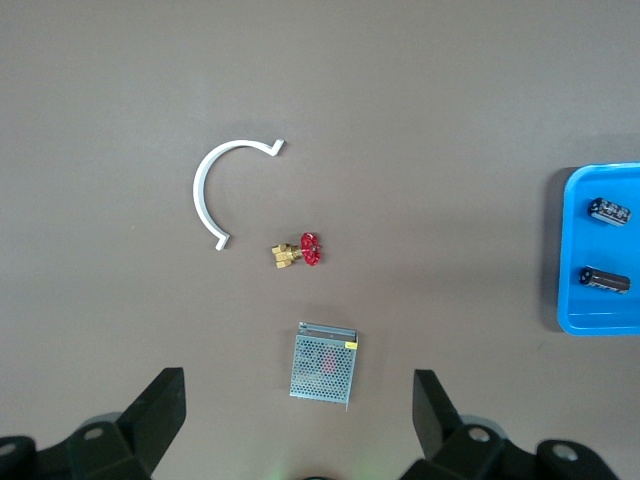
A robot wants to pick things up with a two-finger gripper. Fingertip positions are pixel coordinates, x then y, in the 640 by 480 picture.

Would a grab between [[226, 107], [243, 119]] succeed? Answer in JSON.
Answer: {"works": false, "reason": "misses"}

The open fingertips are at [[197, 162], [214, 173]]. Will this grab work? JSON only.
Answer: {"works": true}

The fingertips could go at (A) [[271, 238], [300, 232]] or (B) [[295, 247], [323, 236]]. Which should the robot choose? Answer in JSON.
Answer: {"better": "B", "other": "finger_hits_object"}

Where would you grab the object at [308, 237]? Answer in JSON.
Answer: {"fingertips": [[297, 222], [321, 272]]}

